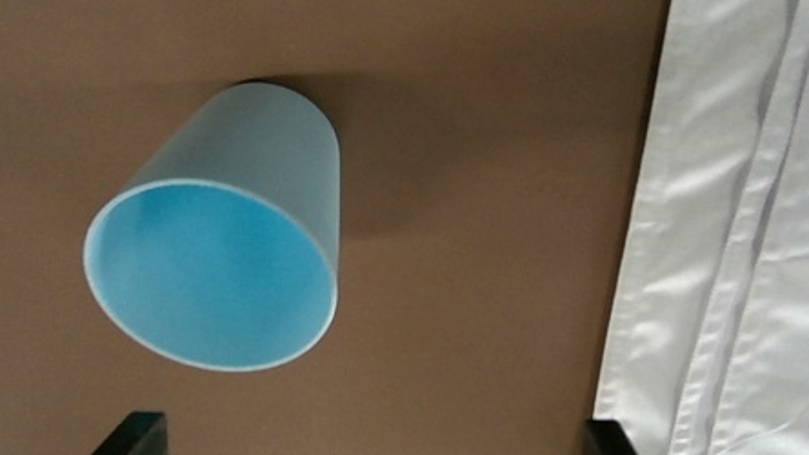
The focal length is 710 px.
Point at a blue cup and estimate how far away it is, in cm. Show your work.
Pixel: (209, 259)
Endpoints: (140, 343), (337, 146)
Size in the image = sqrt((337 - 140)^2 + (343 - 146)^2) = 279 px
Real size: about 9.4 cm
Distance = focal length * real size / size in the image = 710 * 9.4 / 279 = 23.9 cm
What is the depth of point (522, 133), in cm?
27.5
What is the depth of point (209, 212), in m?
0.272
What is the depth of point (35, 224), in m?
0.308
